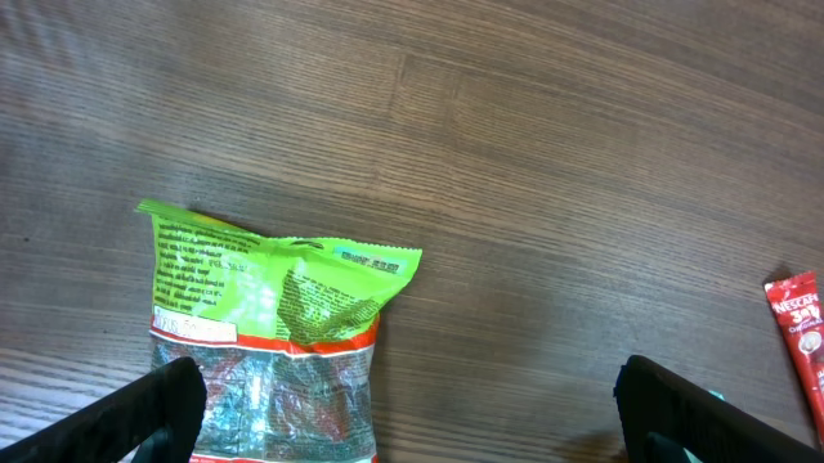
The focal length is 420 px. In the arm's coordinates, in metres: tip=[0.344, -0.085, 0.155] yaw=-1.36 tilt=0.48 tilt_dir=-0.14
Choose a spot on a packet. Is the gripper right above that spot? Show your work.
Packet: pixel (267, 302)
Where the gripper would land: (367, 291)
Error right in the picture ≈ -0.052 m
Error up in the picture ≈ -0.004 m
Picture right, in the arm's axes = (cos(yaw), sin(yaw)) = (cos(-1.36), sin(-1.36)) = (0.209, -0.978)
Picture up, in the arm's axes = (-sin(yaw), cos(yaw)) = (0.978, 0.209)
Move = error right × picture right + error up × picture up = -0.052 × (0.209, -0.978) + (-0.004) × (0.978, 0.209) = (-0.015, 0.050) m
Target = tip + move = (0.344, -0.085) + (-0.015, 0.050) = (0.329, -0.035) m
Length of the move = √((-0.015)² + 0.050²) = 0.052 m
Lined up (within 0.02 m)? 0.052 ≥ 0.02, so no
